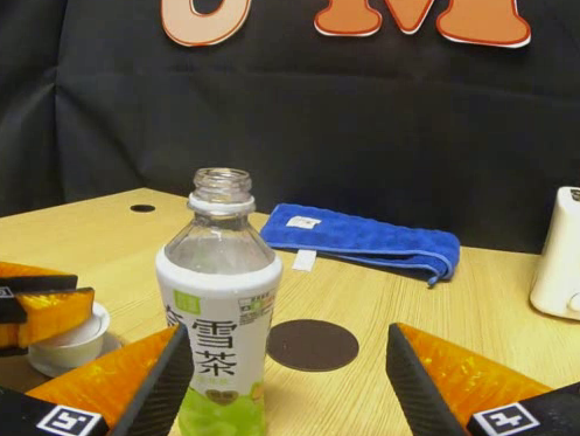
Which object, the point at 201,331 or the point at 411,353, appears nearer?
the point at 411,353

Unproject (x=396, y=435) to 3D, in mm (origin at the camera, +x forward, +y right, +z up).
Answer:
(246, 84, -203)

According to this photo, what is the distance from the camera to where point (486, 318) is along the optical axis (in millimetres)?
414

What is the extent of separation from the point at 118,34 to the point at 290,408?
3.069 ft

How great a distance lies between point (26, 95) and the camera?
2.532 feet

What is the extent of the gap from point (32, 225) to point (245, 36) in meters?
0.58

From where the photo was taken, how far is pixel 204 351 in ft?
0.58

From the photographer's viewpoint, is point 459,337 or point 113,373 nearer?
point 113,373

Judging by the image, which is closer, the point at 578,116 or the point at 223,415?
the point at 223,415

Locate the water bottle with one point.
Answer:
(219, 312)

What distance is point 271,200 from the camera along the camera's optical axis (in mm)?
735

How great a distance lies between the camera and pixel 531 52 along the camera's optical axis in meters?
0.42

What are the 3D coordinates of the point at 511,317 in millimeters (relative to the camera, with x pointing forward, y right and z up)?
(408, 283, -156)

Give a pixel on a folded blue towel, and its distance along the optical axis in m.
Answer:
[361, 240], 0.588 m

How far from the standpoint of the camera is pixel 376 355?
0.35m

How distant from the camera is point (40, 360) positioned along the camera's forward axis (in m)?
0.24

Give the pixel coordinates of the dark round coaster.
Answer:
(312, 345)

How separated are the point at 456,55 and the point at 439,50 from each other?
29mm

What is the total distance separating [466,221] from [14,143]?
42.92 inches

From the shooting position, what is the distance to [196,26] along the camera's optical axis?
657 mm
